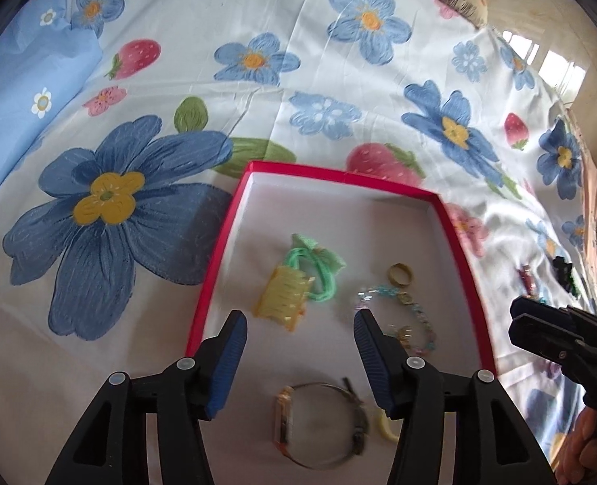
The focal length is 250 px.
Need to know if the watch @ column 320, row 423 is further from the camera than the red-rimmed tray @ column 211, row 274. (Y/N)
N

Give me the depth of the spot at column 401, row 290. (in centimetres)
19.4

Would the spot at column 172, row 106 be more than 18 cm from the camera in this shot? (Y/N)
Y

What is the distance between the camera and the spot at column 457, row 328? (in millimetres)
172

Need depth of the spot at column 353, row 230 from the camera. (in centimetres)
22.9

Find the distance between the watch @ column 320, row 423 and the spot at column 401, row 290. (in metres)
0.124

